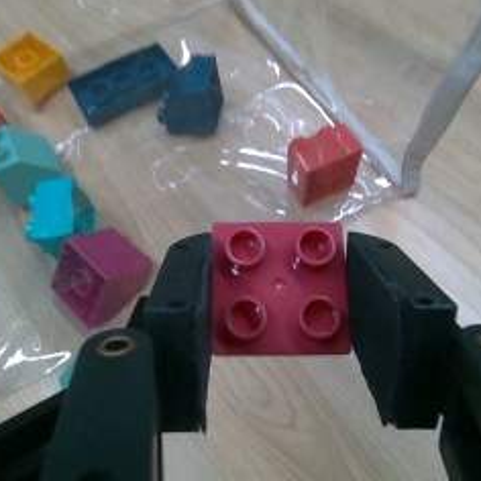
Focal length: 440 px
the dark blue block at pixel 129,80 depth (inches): 10.7
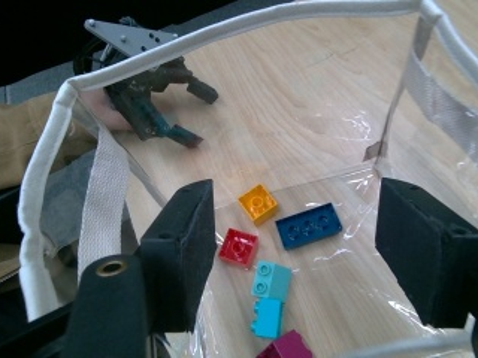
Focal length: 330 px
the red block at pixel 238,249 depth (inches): 12.8
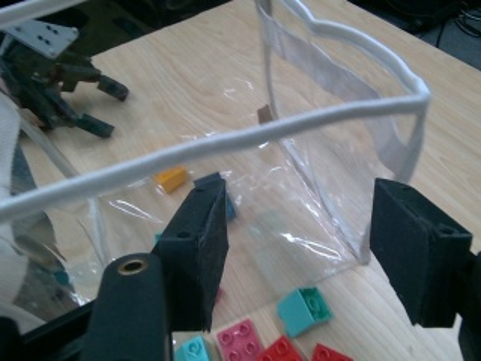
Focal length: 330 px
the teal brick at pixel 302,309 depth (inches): 10.7
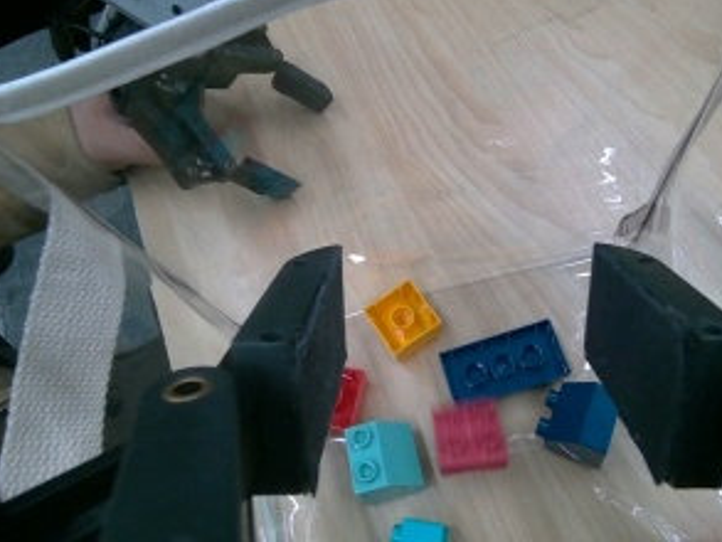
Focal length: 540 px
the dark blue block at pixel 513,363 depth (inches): 11.1
